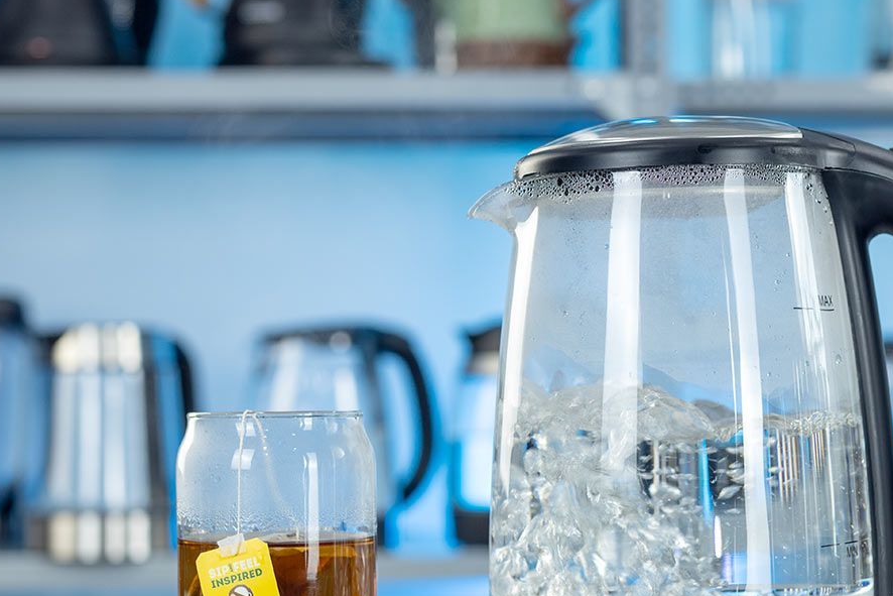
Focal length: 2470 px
**Question:** How long is the blurred kettle on shelf at (109, 445) in reality in m? Round it. Leave out the unit.
**Answer:** 0.2

